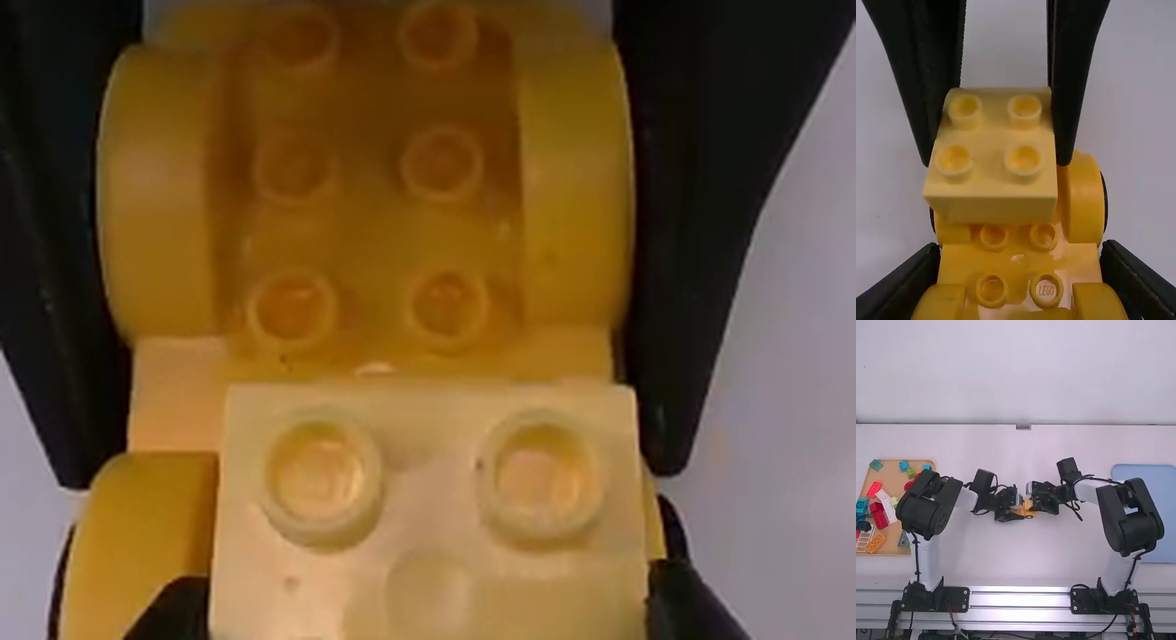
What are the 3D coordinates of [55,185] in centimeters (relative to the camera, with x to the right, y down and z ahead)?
(-3.5, -1.3, 11.1)

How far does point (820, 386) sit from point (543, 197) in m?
0.049

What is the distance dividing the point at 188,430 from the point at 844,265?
8.3 cm

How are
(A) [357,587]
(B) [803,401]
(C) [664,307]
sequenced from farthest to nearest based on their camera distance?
(B) [803,401] → (C) [664,307] → (A) [357,587]

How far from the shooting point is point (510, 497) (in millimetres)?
92

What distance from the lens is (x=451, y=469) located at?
93mm

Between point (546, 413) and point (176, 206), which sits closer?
point (546, 413)

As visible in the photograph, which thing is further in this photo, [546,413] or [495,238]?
[495,238]

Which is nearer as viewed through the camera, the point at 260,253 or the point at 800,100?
the point at 800,100

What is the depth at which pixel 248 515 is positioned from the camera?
0.301ft

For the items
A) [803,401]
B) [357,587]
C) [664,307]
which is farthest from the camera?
[803,401]

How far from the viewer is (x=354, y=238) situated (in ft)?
0.409

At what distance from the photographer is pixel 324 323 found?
4.81 inches

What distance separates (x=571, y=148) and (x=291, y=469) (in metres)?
0.045

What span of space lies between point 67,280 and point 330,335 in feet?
0.088

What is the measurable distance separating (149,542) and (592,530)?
0.042 meters

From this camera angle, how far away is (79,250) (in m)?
0.117

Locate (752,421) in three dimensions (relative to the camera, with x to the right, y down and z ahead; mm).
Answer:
(39, 12, 143)

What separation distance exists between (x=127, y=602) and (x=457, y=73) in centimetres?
6.3

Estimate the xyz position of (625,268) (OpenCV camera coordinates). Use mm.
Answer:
(20, -5, 120)

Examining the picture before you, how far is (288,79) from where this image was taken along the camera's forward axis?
0.418ft

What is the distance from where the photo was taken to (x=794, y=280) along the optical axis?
0.148 meters

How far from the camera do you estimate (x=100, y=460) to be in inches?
5.00
